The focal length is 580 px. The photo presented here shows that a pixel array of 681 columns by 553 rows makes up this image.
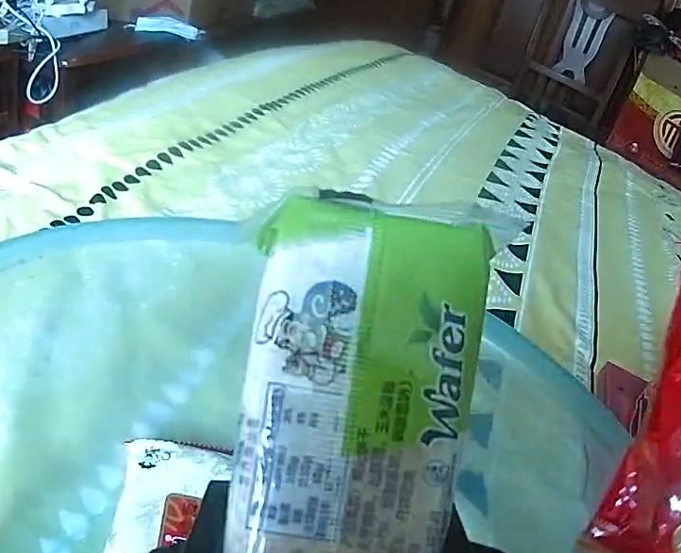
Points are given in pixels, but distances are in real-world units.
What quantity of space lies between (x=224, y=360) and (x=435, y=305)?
252 mm

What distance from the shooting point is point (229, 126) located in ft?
2.17

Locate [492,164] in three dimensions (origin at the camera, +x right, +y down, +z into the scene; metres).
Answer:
(0.230, -0.175, 0.852)

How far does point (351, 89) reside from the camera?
931 millimetres

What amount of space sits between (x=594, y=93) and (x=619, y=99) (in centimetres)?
18.6

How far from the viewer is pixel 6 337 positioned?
28.4 cm

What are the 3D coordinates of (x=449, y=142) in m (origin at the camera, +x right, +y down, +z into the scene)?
(0.165, -0.207, 0.862)

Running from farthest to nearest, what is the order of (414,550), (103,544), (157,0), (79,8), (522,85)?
(522,85) → (157,0) → (79,8) → (103,544) → (414,550)

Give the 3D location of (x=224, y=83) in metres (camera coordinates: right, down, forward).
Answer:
(-0.160, -0.279, 0.784)

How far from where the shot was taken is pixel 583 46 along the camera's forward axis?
1.84 metres

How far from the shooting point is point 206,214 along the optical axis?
49.2cm

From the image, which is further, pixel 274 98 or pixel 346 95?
pixel 346 95

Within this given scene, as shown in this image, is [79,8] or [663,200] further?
[79,8]

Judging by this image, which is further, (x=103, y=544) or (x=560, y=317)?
(x=560, y=317)

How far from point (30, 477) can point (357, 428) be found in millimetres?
216

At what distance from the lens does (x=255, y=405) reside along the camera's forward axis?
93 mm

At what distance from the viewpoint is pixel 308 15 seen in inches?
81.23

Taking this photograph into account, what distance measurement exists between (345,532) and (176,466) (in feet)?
0.62

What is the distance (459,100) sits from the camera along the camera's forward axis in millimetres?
1094

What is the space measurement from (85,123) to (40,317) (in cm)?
34.6

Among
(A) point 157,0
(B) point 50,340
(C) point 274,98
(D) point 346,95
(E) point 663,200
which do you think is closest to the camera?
(B) point 50,340

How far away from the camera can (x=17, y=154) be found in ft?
1.59

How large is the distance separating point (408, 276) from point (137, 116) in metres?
0.61
